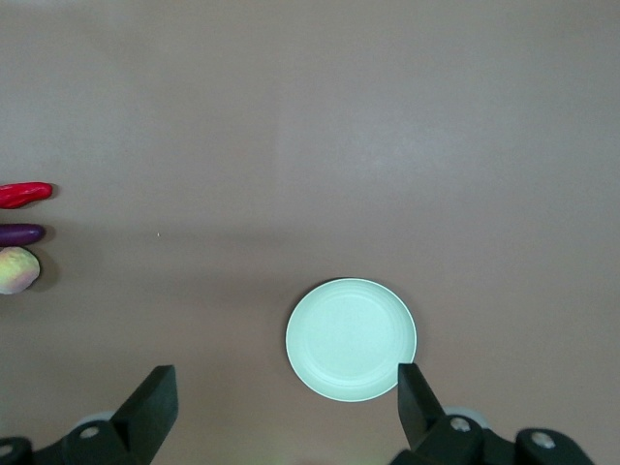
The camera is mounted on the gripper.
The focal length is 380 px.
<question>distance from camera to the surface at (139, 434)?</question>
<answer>Depth: 11.7 centimetres.</answer>
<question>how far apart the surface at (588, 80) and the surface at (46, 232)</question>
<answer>roughly 94.8 centimetres</answer>
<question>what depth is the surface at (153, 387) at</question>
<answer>About 12.9 centimetres from the camera.</answer>
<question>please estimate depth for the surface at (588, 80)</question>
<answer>Depth: 58.8 centimetres.</answer>
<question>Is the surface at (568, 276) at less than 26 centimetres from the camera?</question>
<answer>no</answer>
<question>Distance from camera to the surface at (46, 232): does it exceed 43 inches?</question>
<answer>no</answer>
